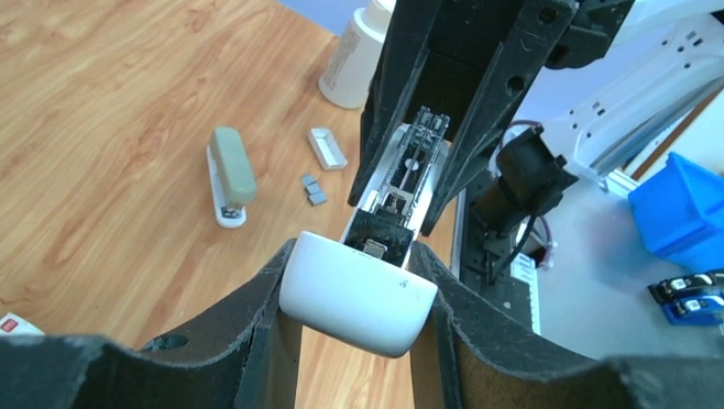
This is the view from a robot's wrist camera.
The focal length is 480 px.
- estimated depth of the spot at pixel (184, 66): 57.8 centimetres
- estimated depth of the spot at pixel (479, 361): 6.4 centimetres
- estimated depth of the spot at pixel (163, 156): 48.7 centimetres
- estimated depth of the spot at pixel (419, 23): 22.0 centimetres
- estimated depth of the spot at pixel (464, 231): 62.4 centimetres
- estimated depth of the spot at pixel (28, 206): 39.7 centimetres
